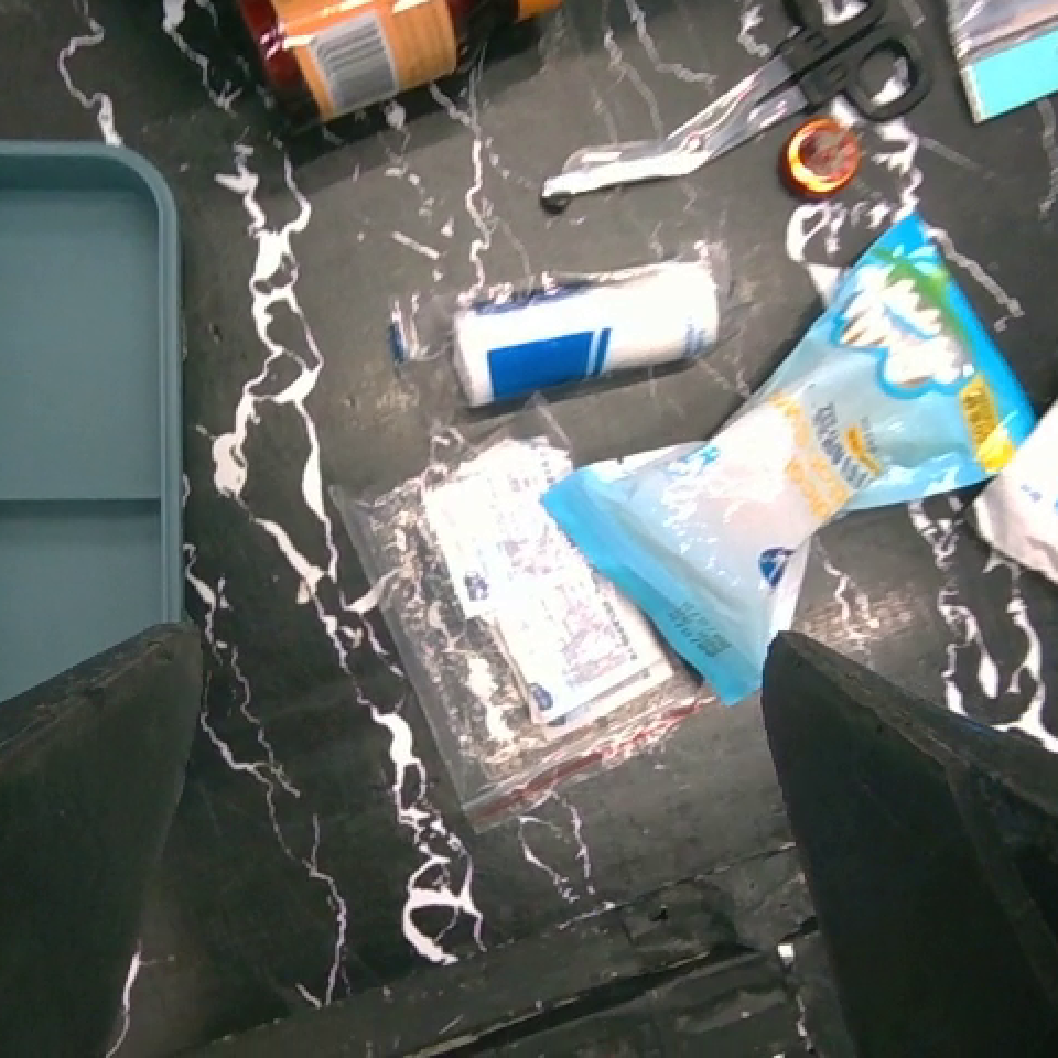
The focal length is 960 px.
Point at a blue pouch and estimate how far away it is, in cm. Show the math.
Location: (889, 417)
Edges: (636, 602), (986, 335)
Span in the image = √((986 - 636)² + (602 - 335)²) = 440 px
Actual span ≈ 15.5 cm
Depth = focal length · actual span / span in the image = 960 · 15.5 / 440 = 33.8 cm
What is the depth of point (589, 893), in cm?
33.0
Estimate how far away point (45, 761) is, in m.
0.100
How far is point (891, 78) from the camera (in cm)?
33.8
